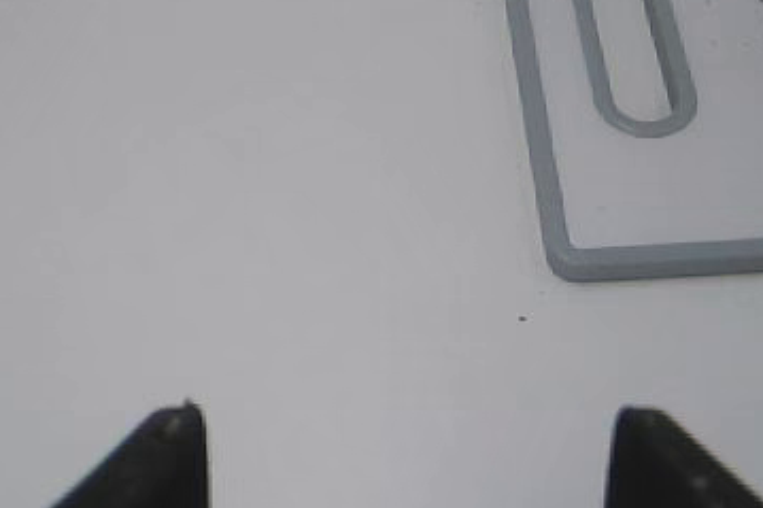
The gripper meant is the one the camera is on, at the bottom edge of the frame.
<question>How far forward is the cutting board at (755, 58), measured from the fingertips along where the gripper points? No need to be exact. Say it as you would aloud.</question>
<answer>Thirteen inches</answer>
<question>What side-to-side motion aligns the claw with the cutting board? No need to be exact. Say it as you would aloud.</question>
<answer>Right six inches</answer>
